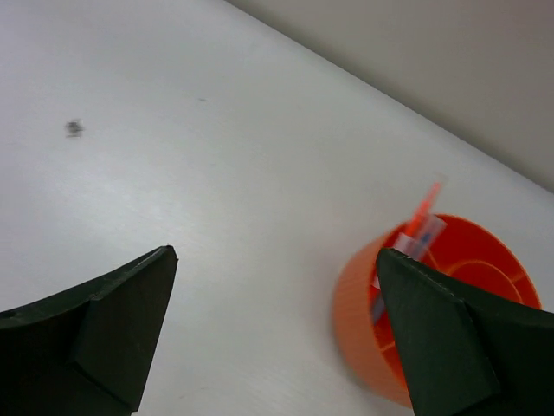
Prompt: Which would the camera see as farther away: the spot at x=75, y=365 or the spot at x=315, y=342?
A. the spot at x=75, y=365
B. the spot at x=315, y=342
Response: B. the spot at x=315, y=342

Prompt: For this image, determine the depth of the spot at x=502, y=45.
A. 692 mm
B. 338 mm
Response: B. 338 mm

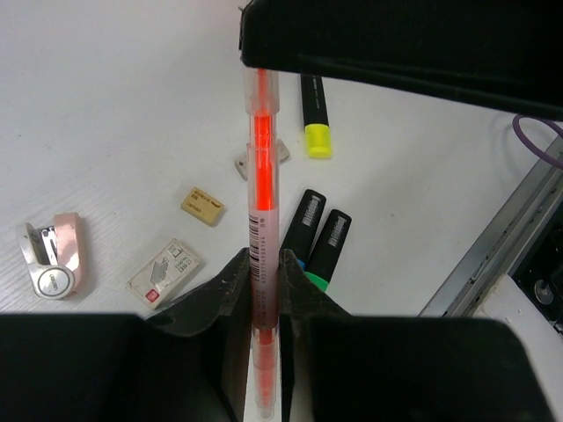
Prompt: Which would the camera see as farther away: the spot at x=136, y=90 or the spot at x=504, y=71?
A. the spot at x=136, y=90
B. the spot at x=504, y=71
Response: A. the spot at x=136, y=90

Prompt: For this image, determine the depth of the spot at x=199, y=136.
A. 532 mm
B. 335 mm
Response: B. 335 mm

